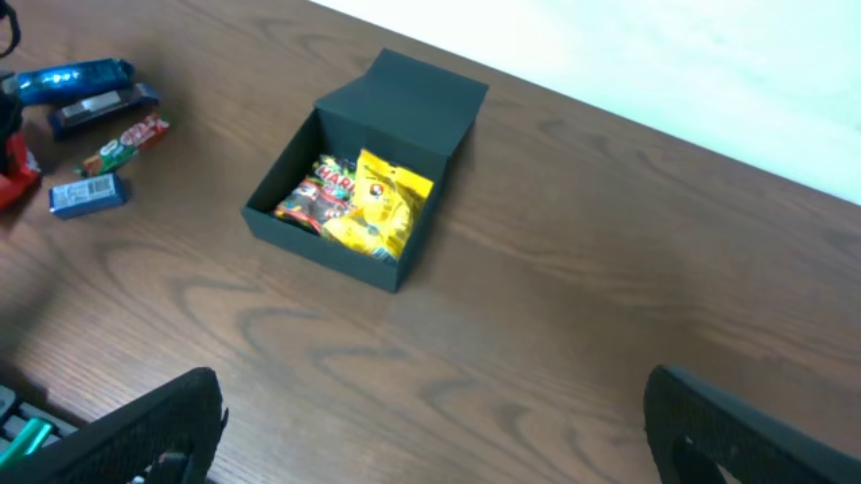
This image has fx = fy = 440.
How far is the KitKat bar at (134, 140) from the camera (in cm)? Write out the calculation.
Actual span ≈ 13.0 cm
Edge pixels: (83, 176), (165, 119)
Span in the image = sqrt((165 - 83)^2 + (176 - 119)^2) = 100 px
Distance = focal length * actual span / span in the image = 440 * 13.0 / 100 = 57.2 cm
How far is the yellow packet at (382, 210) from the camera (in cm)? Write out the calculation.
Actual span ≈ 8.6 cm
Edge pixels: (353, 196), (412, 225)
Span in the image = sqrt((412 - 353)^2 + (225 - 196)^2) = 66 px
Distance = focal length * actual span / span in the image = 440 * 8.6 / 66 = 57.3 cm
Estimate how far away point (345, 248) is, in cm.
50.2
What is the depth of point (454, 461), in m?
0.477
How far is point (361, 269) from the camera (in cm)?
53.3
